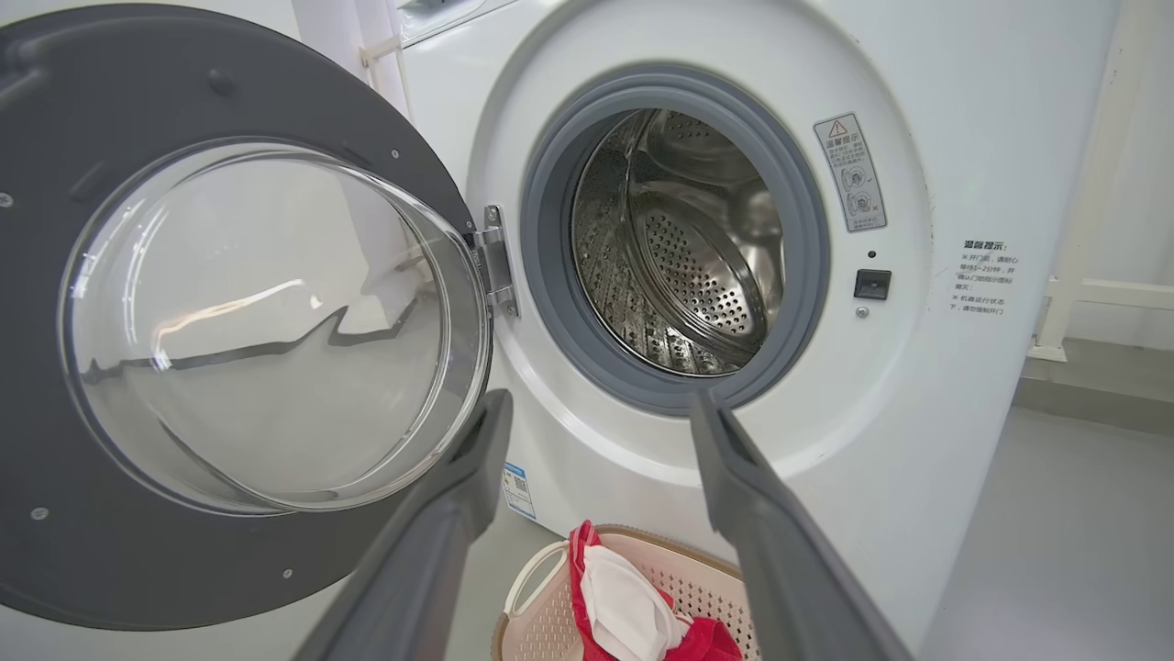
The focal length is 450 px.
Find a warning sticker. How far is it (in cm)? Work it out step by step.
Location: (851, 173)
Edge pixels: (834, 118), (870, 228)
Apparent size = √((870 − 834)² + (228 − 118)²) = 116 px
Real size ≈ 8.0 cm
Distance = focal length × real size ÷ apparent size = 450 × 8.0 ÷ 116 = 31.0 cm
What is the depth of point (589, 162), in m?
0.498
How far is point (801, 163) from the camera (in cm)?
32.1
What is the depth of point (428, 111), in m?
0.508
